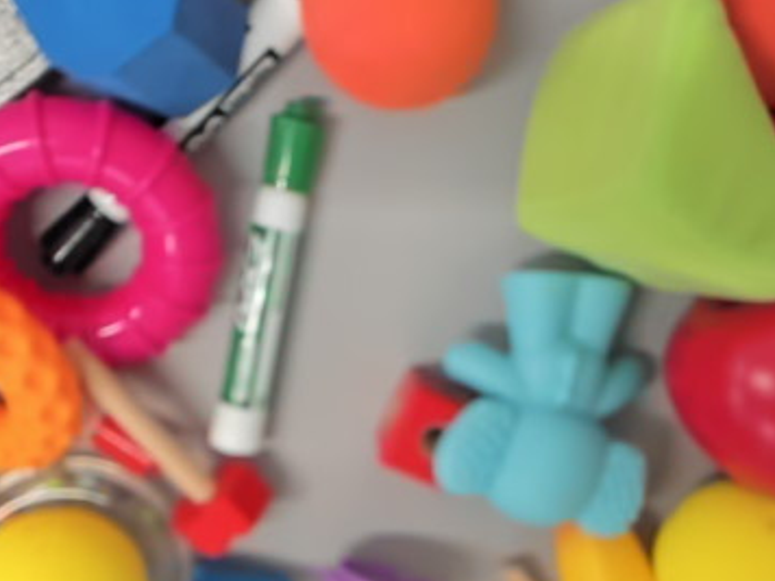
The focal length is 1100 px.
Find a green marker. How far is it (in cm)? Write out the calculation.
Location: (262, 281)
Edges: (233, 454), (303, 98)
Apparent size = sqrt((303 - 233)^2 + (454 - 98)^2) = 363 px
Actual size ≈ 12.5 cm
Distance = focal length * actual size / apparent size = 1100 * 12.5 / 363 = 37.9 cm
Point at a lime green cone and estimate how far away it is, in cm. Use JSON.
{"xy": [656, 138], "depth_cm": 30.3}
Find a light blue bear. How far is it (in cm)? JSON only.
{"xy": [547, 405], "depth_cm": 36.9}
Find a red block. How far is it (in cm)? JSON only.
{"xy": [416, 425], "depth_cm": 37.9}
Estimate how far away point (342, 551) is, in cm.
42.4
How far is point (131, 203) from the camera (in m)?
0.352
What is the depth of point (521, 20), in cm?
36.7
